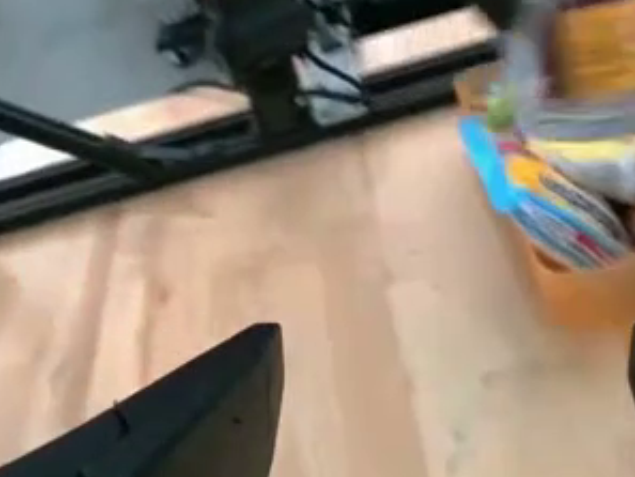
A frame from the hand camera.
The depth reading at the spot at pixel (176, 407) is 7.7 cm.
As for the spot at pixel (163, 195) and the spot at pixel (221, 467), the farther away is the spot at pixel (163, 195).
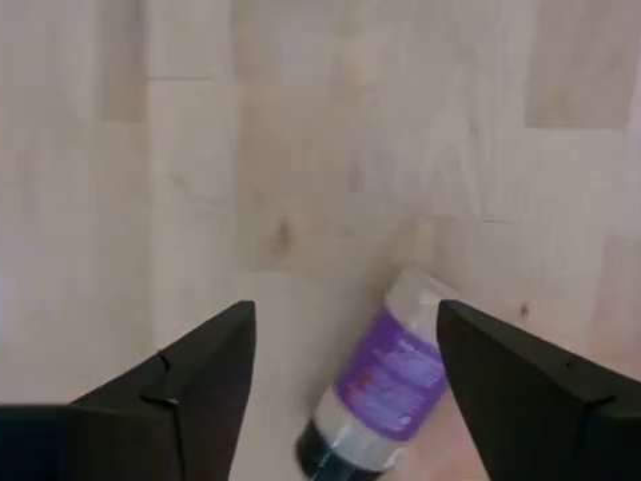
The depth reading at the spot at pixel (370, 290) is 23.1 cm.
